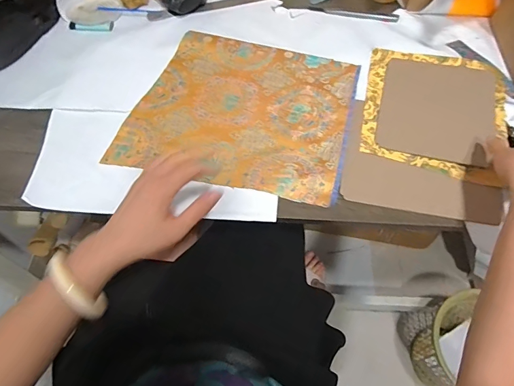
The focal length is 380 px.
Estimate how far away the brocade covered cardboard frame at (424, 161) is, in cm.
59.9
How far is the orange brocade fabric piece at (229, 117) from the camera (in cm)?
60.5
